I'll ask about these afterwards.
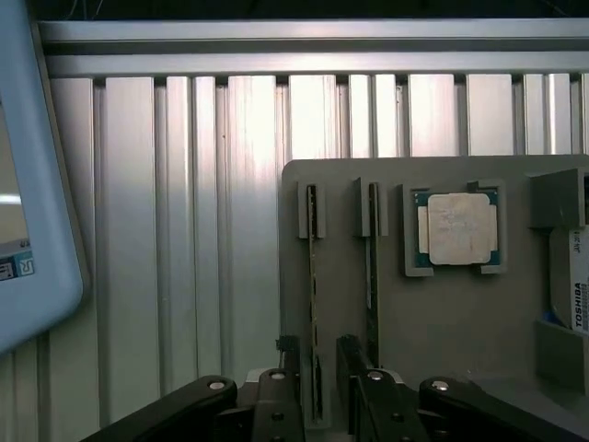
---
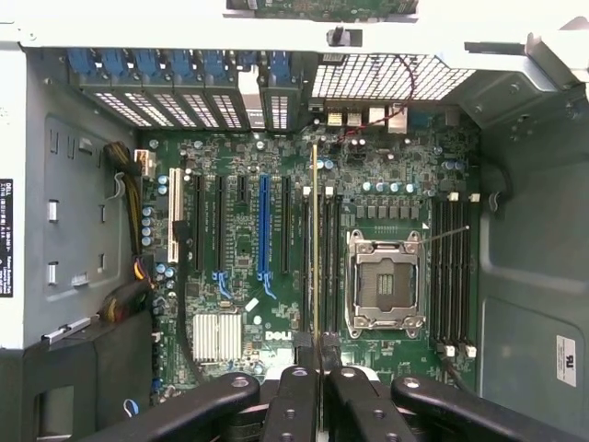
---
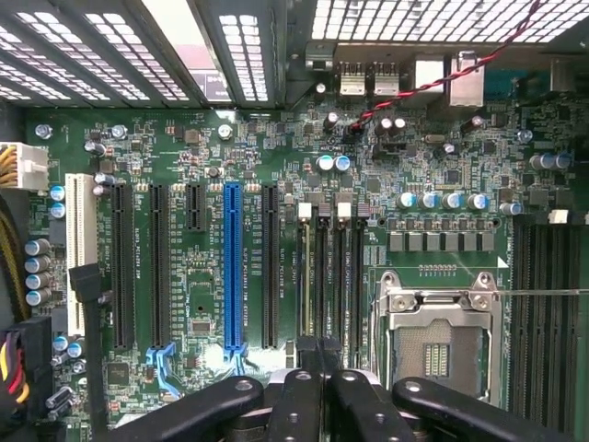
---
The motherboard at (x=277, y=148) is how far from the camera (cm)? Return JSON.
{"answer_cm": 20.4}

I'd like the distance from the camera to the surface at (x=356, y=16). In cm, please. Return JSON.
{"answer_cm": 14.5}

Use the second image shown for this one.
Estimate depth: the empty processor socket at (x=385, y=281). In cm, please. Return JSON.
{"answer_cm": 34.4}

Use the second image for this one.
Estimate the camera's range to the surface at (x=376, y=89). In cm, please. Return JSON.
{"answer_cm": 29.0}

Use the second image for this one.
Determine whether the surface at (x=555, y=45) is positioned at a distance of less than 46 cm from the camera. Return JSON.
{"answer": true}

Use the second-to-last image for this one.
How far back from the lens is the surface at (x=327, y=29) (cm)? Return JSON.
{"answer_cm": 19.5}

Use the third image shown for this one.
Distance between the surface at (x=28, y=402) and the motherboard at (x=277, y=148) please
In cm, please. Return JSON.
{"answer_cm": 18.6}

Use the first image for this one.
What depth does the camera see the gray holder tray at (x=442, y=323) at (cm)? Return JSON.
{"answer_cm": 23.1}

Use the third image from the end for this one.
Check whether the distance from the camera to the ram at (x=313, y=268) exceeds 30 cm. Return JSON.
{"answer": false}

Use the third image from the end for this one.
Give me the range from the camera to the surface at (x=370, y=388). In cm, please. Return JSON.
{"answer_cm": 9.8}

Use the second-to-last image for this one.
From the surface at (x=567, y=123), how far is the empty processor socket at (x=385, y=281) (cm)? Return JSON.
{"answer_cm": 18.7}

